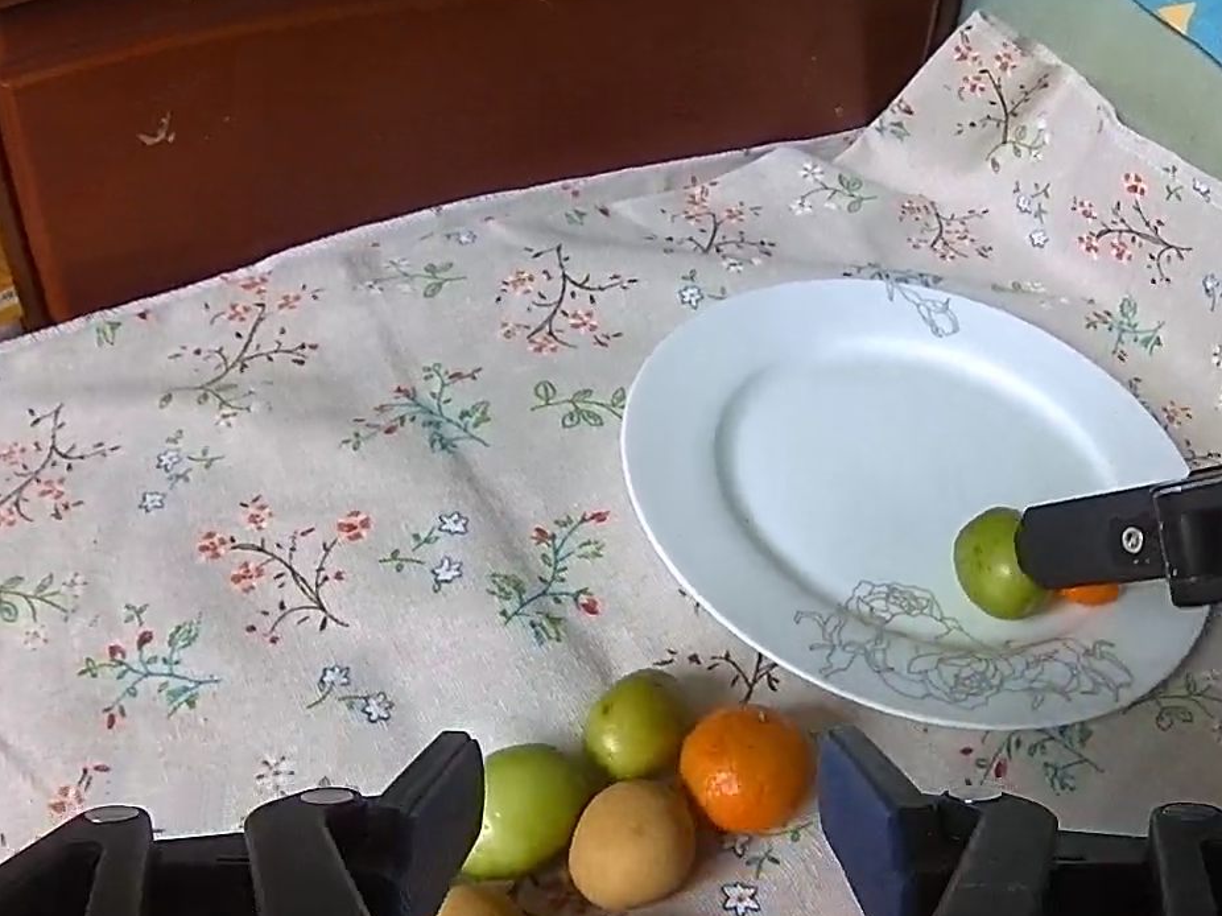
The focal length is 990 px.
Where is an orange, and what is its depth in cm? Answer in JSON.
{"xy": [744, 767], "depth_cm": 22.0}
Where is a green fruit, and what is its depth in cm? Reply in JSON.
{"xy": [539, 791], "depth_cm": 21.4}
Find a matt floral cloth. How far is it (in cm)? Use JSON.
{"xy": [202, 552], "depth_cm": 27.8}
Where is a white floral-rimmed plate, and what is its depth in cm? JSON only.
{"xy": [818, 433], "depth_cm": 33.3}
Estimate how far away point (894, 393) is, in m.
0.35
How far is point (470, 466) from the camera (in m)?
0.31
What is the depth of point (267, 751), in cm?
23.5
